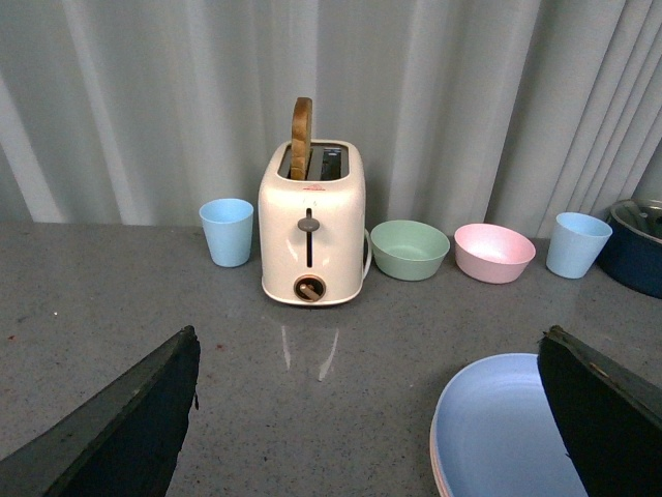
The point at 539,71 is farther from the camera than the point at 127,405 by 52.9 cm.
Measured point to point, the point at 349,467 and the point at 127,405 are 33.5 cm apart.
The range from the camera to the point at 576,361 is 8.5 cm.
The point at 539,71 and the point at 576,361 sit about 64.3 cm from each other.
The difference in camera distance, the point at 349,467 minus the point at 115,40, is -21.1 cm.
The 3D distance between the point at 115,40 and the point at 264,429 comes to 55.2 cm.
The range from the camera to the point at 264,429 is 39.0 cm.
